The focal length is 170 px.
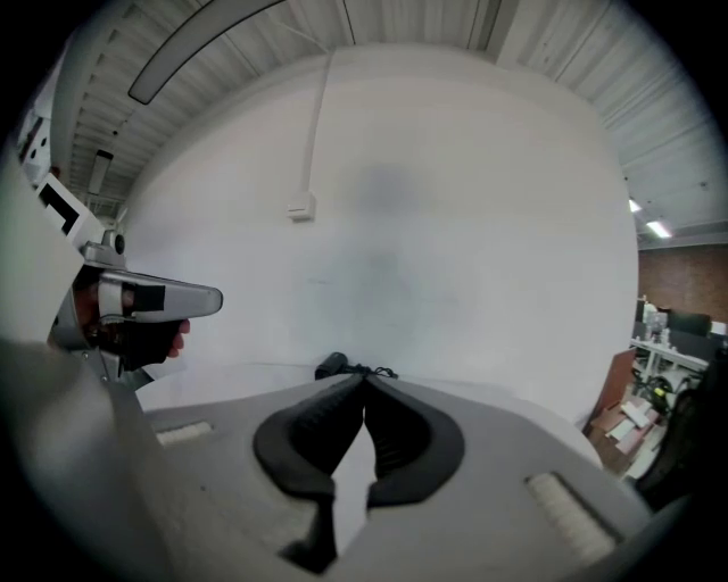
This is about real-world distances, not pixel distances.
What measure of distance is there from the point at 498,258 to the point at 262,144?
43.01 inches

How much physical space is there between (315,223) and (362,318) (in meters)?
0.37

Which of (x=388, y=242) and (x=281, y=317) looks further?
(x=281, y=317)

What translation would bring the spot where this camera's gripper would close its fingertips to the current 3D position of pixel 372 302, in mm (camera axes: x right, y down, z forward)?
(27, -16, 449)

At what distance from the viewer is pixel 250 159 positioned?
0.59 meters

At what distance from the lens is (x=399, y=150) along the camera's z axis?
0.51 meters

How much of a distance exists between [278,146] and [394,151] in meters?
0.51

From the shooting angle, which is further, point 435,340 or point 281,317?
point 281,317

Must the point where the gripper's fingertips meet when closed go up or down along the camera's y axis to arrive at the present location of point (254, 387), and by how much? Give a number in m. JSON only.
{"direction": "down", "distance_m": 0.240}

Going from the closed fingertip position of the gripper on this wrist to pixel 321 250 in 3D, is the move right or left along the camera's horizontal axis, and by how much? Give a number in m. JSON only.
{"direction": "left", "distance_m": 0.148}

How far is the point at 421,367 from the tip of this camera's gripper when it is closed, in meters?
0.52

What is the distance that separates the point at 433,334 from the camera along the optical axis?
0.53 m

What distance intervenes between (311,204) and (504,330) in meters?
0.80

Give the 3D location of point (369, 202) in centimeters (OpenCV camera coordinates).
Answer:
(0.9, -29.7, 53.5)

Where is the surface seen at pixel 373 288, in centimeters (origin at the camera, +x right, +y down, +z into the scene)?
(2.4, -1.1, 55.2)

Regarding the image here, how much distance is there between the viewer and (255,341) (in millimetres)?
632

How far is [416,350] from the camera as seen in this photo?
21.40 inches

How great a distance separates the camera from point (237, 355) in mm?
654

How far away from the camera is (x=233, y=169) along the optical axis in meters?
0.60

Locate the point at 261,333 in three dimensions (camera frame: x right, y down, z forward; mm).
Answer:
(-429, 172, 625)

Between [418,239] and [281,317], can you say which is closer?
[418,239]

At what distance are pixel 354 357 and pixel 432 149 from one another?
79.8 centimetres

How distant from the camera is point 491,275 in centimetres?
49.5

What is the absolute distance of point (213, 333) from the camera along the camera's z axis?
0.67 meters

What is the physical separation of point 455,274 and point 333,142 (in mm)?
666
